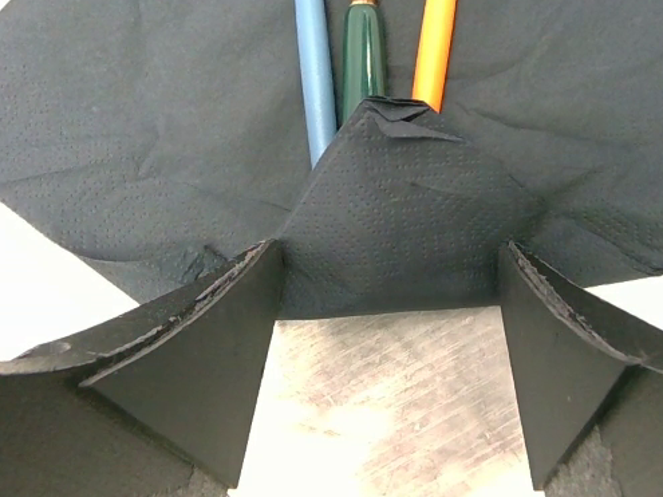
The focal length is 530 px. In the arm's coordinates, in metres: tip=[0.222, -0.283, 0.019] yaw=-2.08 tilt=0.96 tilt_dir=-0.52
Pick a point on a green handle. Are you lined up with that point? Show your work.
Green handle: pixel (363, 28)
Where the gripper would land if it went straight down: (392, 252)
Error right in the picture ≈ -0.008 m
Error up in the picture ≈ 0.063 m
Picture right, in the arm's axes = (cos(yaw), sin(yaw)) = (cos(-2.08), sin(-2.08)) = (-0.487, -0.873)
Picture up, in the arm's axes = (-sin(yaw), cos(yaw)) = (0.873, -0.487)
Move = error right × picture right + error up × picture up = -0.008 × (-0.487, -0.873) + 0.063 × (0.873, -0.487) = (0.059, -0.024) m
Goal = tip + move = (0.222, -0.283) + (0.059, -0.024) = (0.281, -0.307) m
Length of the move = √(0.059² + (-0.024)²) = 0.064 m
Lined up (within 0.02 m)? 0.064 ≥ 0.02, so no
